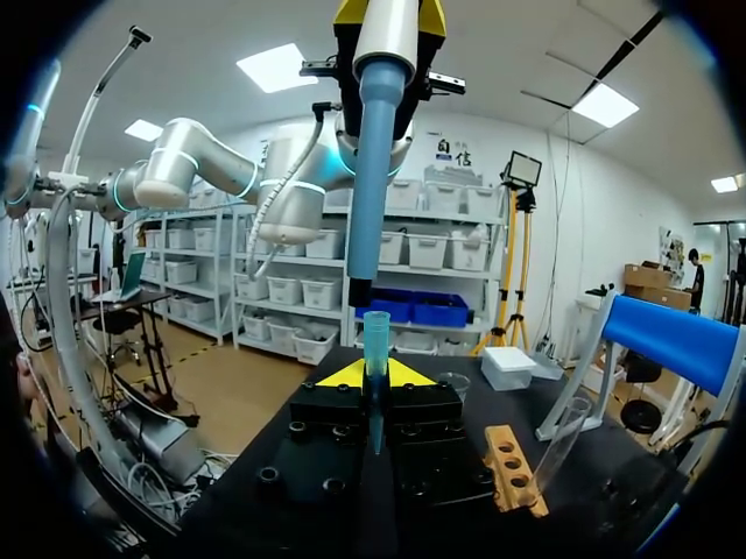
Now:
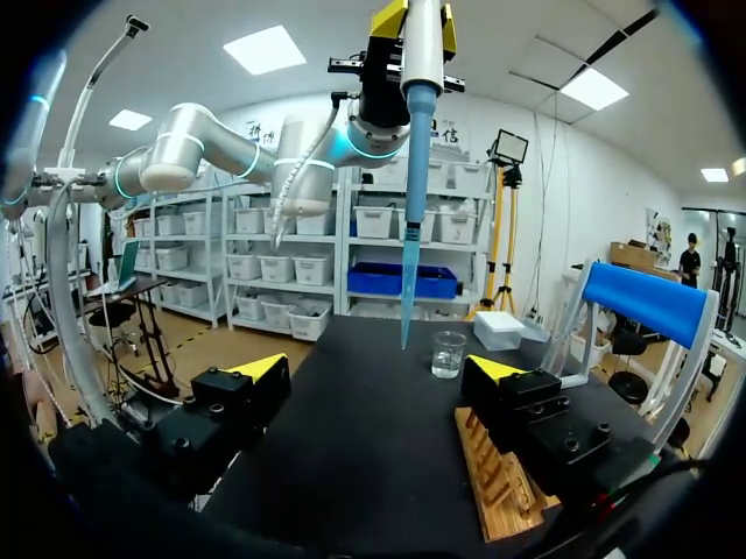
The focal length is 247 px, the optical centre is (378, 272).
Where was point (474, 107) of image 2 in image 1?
[488, 129]
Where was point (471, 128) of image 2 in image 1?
[484, 151]
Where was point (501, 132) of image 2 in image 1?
[514, 154]
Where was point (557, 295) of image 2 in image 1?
[570, 321]
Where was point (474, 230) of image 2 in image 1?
[487, 256]
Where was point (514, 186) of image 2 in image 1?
[528, 210]
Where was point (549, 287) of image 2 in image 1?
[562, 313]
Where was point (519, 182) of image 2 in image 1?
[533, 206]
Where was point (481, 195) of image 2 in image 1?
[494, 219]
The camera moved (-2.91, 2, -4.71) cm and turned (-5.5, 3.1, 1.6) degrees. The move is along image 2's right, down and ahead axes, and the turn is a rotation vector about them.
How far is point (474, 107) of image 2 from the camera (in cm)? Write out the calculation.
Match in image 1: (488, 129)
Lens distortion: too large to triangulate
Estimated depth: about 207.9 cm
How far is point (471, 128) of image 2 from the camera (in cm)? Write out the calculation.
Match in image 1: (484, 151)
Lens distortion: too large to triangulate
Estimated depth: about 212.9 cm
